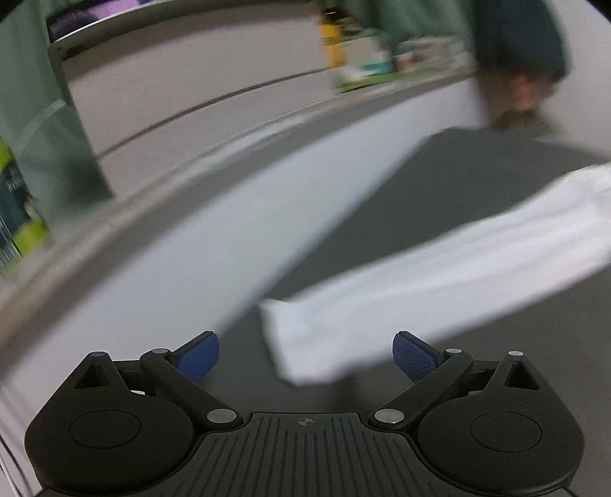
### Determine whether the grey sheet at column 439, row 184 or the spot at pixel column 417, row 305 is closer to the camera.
the spot at pixel column 417, row 305

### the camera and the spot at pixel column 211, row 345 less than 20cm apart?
yes

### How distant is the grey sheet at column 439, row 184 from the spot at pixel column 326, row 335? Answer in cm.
27.4cm

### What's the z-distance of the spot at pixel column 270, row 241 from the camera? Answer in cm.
28.4cm

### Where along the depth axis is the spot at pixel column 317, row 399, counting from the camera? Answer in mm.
180mm

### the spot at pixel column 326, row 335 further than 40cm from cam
no

